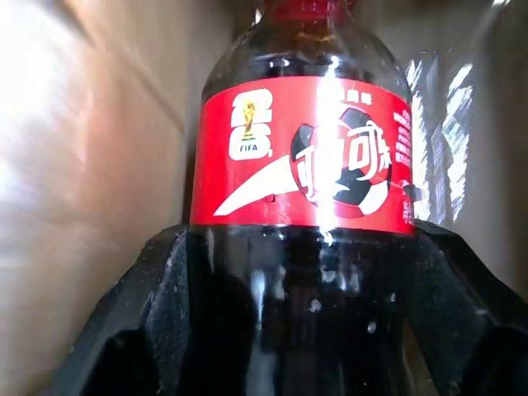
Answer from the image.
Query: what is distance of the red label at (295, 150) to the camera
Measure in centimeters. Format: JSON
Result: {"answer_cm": 6.8}
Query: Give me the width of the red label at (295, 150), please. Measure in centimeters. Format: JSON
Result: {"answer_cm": 3.2}
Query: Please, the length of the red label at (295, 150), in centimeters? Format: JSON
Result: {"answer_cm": 5.4}
